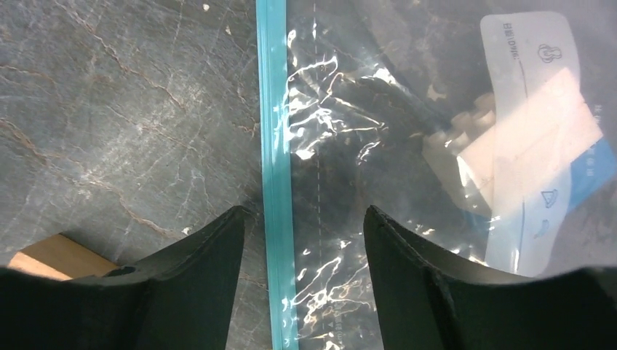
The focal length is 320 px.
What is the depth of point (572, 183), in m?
0.144
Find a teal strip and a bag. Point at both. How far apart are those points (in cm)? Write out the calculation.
Teal strip: at (286, 295), depth ≈ 16.2 cm
Bag: at (440, 101), depth ≈ 16.3 cm
Gap in the image plane ≈ 12.8 cm
Depth gap = 16.3 − 16.2 = 0.1 cm
Straight-line distance = √(gap in the image plane² + depth gap²) = √(12.8² + 0.1²) = 12.8 cm
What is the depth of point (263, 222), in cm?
15.6
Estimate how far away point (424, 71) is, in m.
0.159
